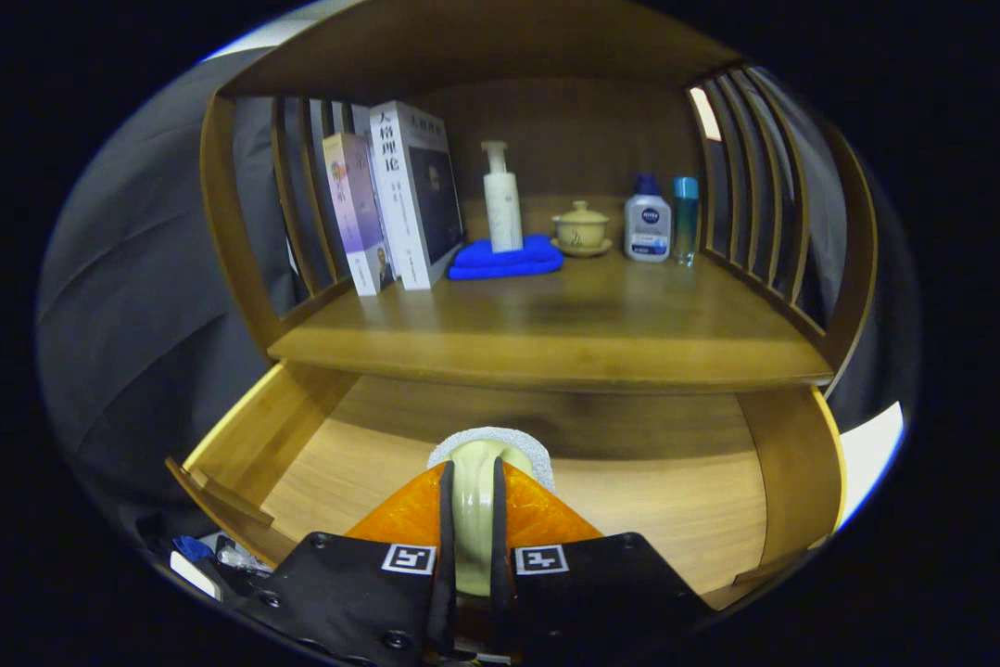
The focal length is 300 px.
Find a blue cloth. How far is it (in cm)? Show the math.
Location: (537, 260)
Edge pixels: (454, 262), (559, 252)
Size in pixels = √((559 − 454)² + (262 − 252)²) = 105 px
Physical size ≈ 12.7 cm
Distance = focal length × physical size / size in pixels = 300 × 12.7 / 105 = 36.3 cm
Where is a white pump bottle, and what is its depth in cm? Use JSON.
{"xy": [500, 185], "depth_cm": 33.8}
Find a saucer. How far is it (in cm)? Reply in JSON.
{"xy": [603, 248], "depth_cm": 37.4}
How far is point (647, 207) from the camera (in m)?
0.308
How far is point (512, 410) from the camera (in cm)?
29.5
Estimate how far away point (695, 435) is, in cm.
22.2
